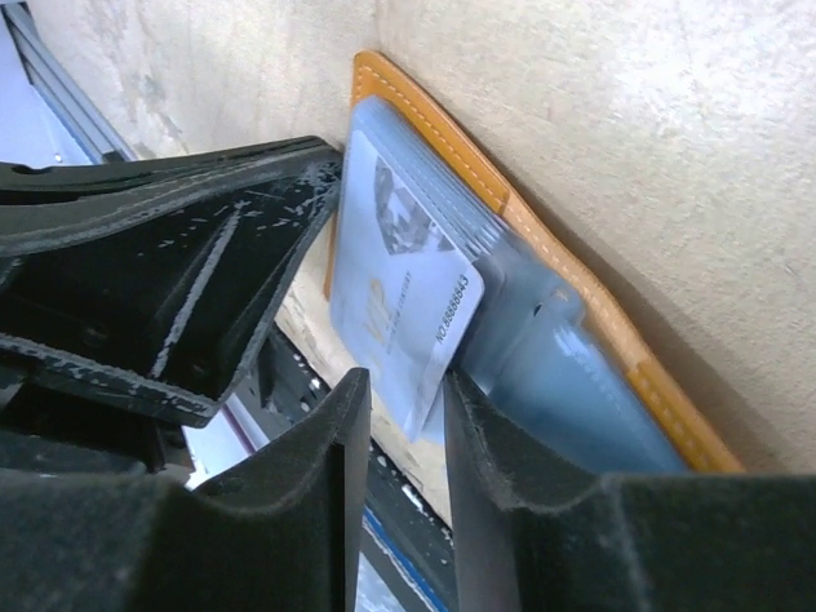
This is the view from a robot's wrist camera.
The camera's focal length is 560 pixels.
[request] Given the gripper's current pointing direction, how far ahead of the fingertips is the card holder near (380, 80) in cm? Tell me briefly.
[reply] Something like 4.9 centimeters.
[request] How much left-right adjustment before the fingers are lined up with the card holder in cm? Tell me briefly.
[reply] Approximately 0.6 centimeters to the left.
